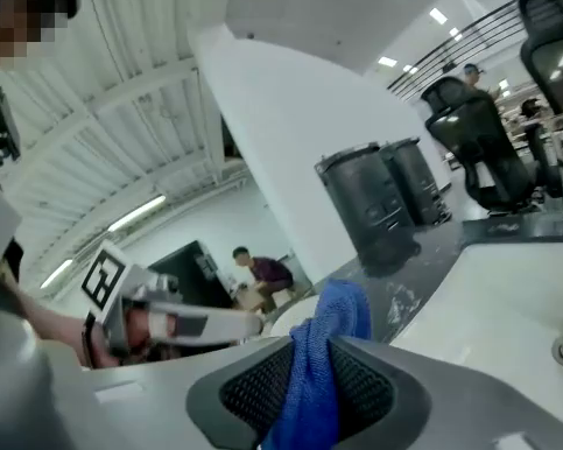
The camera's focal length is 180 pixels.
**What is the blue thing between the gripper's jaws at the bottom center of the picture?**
A blue cloth

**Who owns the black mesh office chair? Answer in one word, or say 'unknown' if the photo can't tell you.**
Unknown

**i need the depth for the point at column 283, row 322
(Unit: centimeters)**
17.5 centimeters or so.

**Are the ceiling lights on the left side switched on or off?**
The ceiling lights on the left are switched on.

